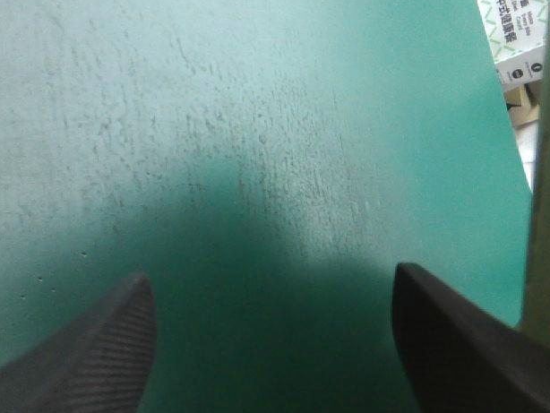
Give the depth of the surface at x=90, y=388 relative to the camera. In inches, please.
3.3 in
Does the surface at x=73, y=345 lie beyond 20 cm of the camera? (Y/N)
N
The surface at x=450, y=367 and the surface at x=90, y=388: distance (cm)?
6.8 cm
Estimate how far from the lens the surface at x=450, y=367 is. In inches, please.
3.5 in
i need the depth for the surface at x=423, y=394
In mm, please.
104 mm
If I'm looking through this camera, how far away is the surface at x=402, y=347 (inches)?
4.5 in
